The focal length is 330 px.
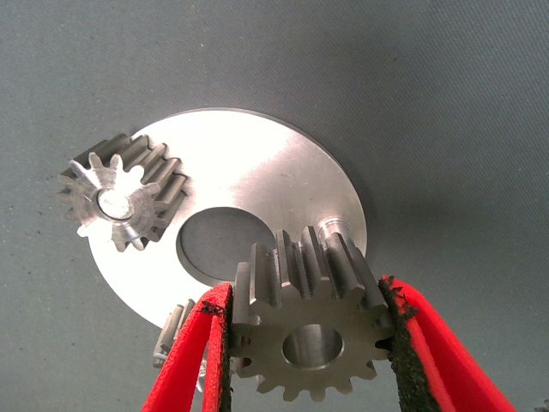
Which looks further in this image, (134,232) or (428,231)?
(428,231)

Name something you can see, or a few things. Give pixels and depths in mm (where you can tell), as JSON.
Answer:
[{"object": "peg", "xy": [330, 227]}, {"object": "smaller gear", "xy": [313, 330], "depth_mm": 93}]

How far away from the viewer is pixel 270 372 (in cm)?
8.6

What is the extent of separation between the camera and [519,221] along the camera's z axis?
0.163m

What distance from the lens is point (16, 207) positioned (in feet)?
0.525

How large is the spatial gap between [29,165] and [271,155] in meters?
0.112

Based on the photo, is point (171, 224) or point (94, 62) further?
point (171, 224)

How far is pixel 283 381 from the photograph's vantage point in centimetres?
8.8

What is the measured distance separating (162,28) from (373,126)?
0.310 feet

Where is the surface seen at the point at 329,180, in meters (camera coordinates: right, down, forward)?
(0.022, -0.009, 0.147)

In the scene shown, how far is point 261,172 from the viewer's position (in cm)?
14.6

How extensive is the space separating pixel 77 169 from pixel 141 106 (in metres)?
0.039

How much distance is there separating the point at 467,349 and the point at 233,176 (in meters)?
0.179

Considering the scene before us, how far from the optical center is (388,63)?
13.2 centimetres

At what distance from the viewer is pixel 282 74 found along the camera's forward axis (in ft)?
0.440

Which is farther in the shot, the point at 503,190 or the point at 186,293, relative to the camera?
the point at 186,293

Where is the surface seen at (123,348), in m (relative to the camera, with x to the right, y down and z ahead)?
(-0.099, 0.093, 0.207)

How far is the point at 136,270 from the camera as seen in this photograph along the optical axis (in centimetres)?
17.2
